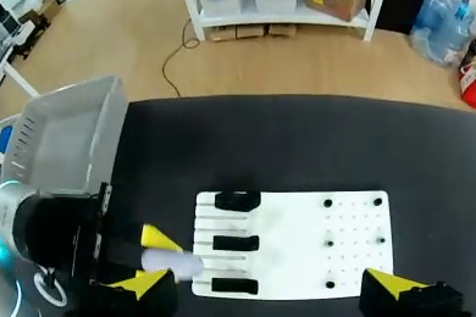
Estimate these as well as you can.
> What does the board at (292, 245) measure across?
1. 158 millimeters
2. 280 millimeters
1.
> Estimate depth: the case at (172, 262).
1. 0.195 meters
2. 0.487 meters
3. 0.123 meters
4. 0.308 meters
1.
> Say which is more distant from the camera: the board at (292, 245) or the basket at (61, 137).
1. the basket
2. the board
1.
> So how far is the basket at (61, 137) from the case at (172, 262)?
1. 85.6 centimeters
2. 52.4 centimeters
2.
